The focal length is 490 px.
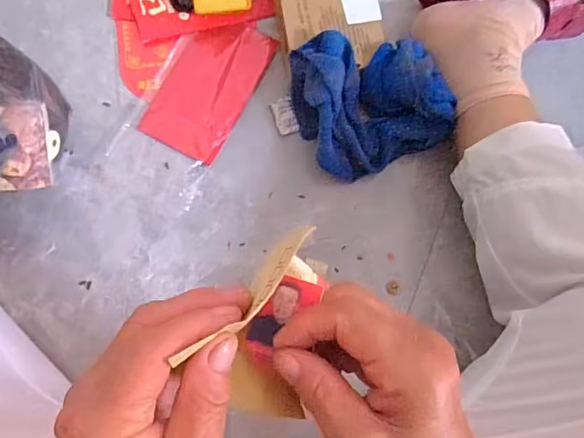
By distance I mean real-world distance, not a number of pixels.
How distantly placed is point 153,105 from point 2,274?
0.237 m

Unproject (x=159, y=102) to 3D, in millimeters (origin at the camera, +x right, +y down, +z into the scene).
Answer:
(-145, -126, 540)

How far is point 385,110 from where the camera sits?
52.7 cm

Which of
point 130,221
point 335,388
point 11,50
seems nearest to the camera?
point 335,388

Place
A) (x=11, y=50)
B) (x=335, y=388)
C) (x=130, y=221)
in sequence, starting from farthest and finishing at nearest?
(x=130, y=221) → (x=11, y=50) → (x=335, y=388)

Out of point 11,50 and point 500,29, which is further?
point 500,29

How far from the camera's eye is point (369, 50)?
1.789 ft

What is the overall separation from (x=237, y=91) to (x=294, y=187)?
12.5 cm

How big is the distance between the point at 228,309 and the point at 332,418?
66 mm

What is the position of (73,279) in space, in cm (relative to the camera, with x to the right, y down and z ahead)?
(-22.7, 6.3, 49.7)

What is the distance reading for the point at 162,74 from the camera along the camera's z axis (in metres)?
0.545

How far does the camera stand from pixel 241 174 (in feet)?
1.771

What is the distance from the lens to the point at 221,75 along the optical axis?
0.557 metres

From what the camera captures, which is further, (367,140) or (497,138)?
(367,140)

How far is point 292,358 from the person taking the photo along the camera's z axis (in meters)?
0.225

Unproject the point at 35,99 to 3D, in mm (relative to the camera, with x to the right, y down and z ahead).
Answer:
(-227, -105, 434)

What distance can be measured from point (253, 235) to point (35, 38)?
314 mm

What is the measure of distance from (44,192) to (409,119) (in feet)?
1.282

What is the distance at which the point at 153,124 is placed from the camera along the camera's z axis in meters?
0.534

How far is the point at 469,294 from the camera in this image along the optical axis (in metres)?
0.546

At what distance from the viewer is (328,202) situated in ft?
1.798

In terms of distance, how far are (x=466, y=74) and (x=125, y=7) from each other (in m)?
0.375
